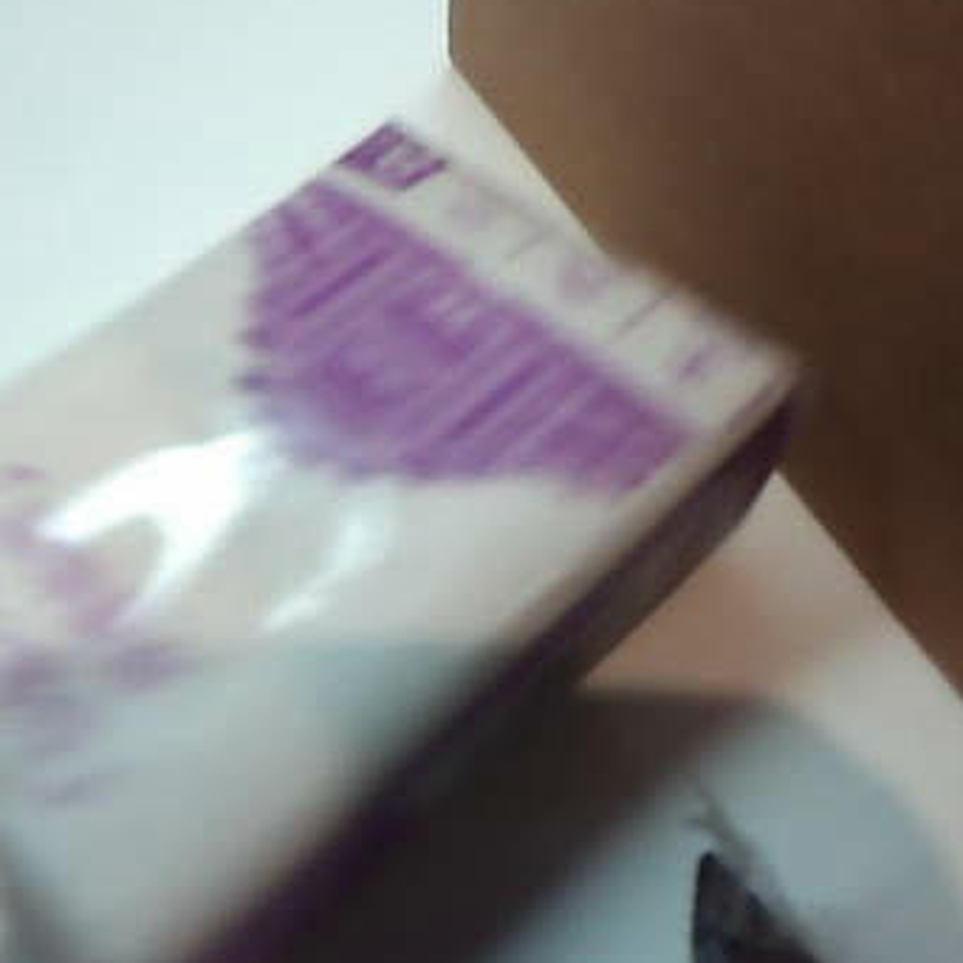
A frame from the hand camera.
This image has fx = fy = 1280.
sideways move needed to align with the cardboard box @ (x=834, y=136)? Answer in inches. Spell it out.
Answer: Two inches right
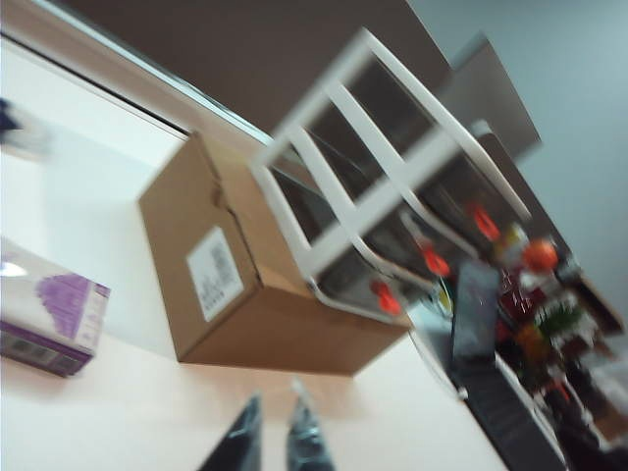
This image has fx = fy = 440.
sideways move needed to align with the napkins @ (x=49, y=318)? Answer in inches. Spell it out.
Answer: Five inches left
